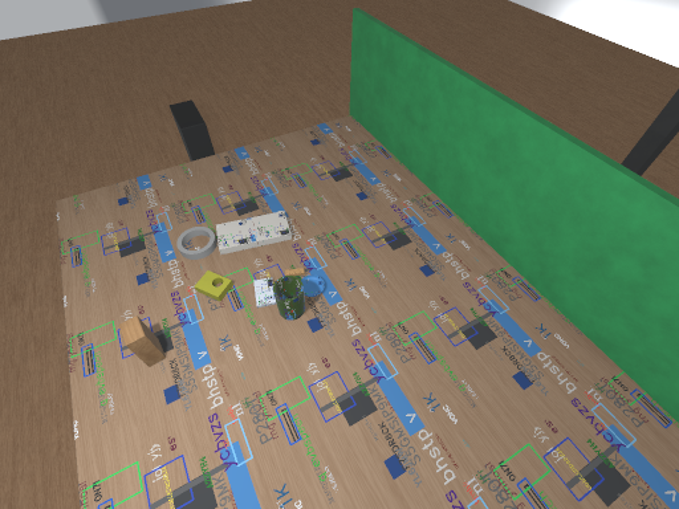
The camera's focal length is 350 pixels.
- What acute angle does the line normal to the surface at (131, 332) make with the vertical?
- 1°
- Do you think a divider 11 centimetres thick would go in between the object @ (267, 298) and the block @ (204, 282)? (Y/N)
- N
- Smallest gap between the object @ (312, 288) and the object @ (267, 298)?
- 6 centimetres
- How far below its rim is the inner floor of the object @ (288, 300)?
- 9 centimetres
